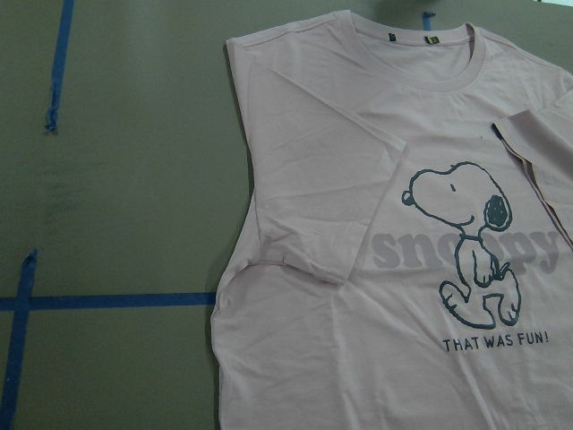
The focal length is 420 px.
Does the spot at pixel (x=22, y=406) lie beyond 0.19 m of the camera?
yes

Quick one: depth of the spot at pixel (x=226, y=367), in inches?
~12.6 in

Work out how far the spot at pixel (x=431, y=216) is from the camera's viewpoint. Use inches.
~16.1 in

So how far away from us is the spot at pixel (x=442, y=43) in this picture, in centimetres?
~50.0 cm

